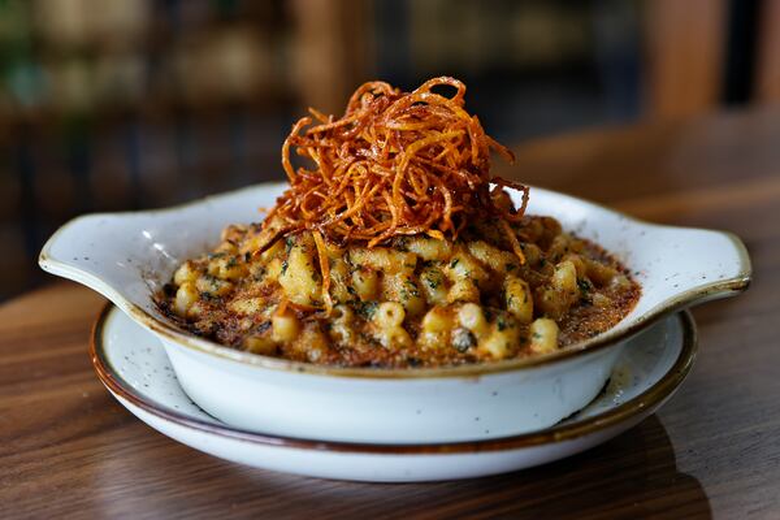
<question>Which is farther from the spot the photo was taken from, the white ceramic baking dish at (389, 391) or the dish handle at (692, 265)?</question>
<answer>the dish handle</answer>
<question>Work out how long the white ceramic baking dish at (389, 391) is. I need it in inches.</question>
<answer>about 8.6 inches</answer>
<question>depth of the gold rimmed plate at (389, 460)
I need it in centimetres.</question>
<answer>about 43.6 centimetres</answer>
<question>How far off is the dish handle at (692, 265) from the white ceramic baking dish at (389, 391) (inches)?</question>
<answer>about 5.2 inches</answer>
